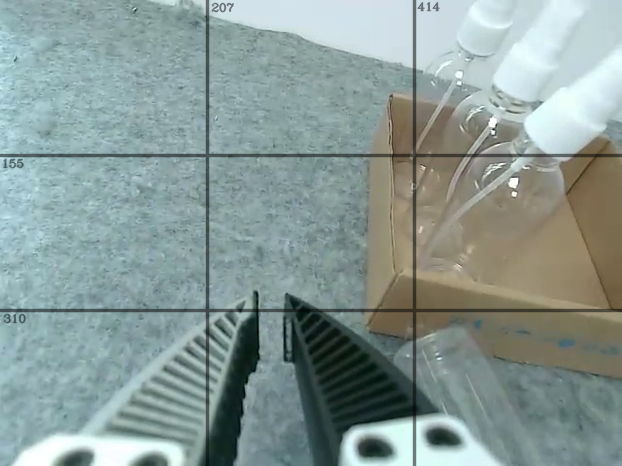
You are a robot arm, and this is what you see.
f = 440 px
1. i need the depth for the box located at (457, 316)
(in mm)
247 mm
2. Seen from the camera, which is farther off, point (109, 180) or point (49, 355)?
point (109, 180)
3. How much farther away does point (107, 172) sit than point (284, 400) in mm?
88 mm
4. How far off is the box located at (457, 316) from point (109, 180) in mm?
250 mm
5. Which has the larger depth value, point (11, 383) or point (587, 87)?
point (11, 383)
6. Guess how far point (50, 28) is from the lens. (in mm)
423 mm
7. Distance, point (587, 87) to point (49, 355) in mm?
280 mm
